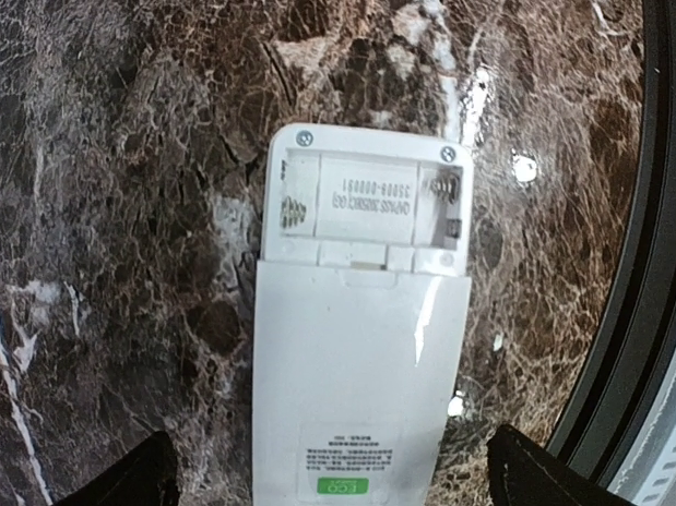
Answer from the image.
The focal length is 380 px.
Input: Calculate the distance from the spot at (342, 206) to the spot at (211, 131). Give it in centimetres. Format: JSON
Output: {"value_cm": 4.4}
Input: Camera distance of the spot at (211, 131)? Give it in centimetres. Format: JSON
Output: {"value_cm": 9.9}
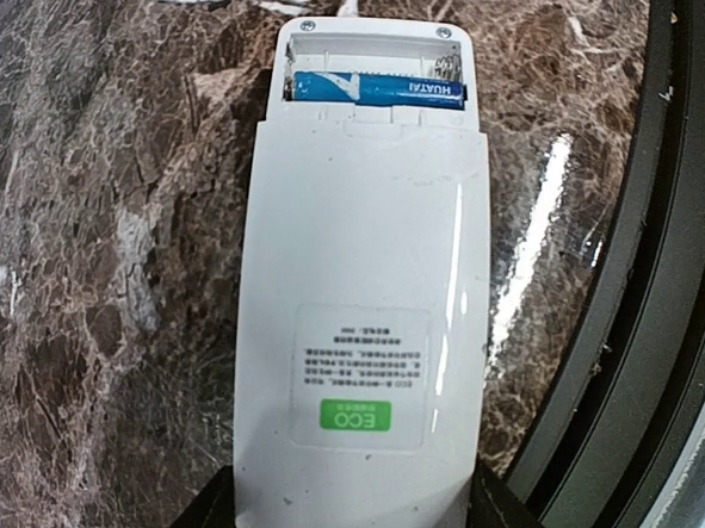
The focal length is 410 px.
Input: Calculate the distance from the spot at (459, 453) to the spot at (341, 2). Give it in centimetres. Format: JSON
Output: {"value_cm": 13.0}
Input: Camera distance of the spot at (341, 2)? Give it in centimetres. Format: JSON
Output: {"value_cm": 11.2}
